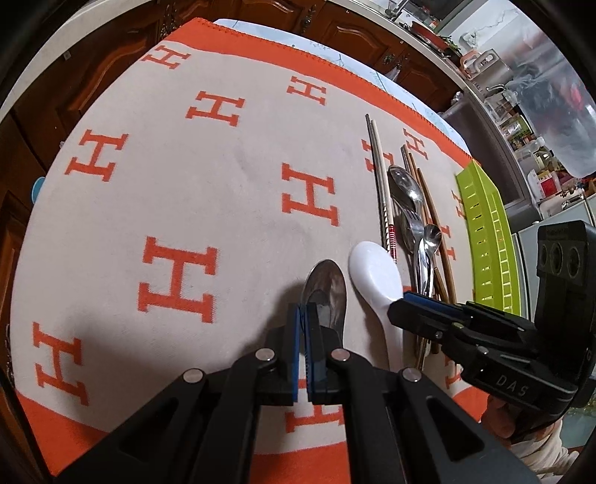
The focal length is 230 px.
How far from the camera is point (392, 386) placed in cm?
6.4

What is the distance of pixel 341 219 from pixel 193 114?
0.154 meters

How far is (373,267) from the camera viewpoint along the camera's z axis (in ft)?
0.542

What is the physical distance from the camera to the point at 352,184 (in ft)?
0.643

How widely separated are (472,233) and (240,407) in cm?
36.2

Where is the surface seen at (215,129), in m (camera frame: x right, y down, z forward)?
(-0.066, -0.099, 0.158)

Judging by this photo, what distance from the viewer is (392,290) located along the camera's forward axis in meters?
0.158

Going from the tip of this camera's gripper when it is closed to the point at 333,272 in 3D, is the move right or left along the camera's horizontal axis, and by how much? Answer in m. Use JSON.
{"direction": "right", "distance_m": 0.023}

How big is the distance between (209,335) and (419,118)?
465mm

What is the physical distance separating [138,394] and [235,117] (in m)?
0.219

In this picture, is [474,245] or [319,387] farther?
[474,245]

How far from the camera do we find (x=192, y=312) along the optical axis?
0.118 metres

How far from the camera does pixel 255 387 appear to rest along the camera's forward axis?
0.201ft

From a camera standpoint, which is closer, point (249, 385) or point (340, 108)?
point (249, 385)

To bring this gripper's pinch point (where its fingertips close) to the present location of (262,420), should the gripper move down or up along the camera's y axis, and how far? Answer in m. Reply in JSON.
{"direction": "down", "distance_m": 0.069}

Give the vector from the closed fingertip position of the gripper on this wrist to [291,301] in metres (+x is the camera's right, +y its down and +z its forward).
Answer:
(-0.003, -0.004, 0.013)

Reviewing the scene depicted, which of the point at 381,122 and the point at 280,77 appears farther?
the point at 381,122

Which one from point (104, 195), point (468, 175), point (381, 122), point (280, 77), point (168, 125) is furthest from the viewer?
point (468, 175)

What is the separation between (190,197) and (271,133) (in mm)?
92

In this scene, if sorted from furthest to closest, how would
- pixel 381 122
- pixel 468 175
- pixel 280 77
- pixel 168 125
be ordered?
pixel 468 175, pixel 381 122, pixel 280 77, pixel 168 125

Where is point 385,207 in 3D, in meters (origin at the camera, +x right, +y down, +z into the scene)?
(0.084, -0.043, 0.202)

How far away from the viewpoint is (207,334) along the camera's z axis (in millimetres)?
118

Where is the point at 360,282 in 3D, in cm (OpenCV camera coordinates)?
(4.6, 2.2, 16.2)

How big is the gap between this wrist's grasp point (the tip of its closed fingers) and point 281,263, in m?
0.034

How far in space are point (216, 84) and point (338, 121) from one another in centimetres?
13.7

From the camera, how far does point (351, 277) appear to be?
0.545 feet

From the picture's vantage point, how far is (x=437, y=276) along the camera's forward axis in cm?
19.3
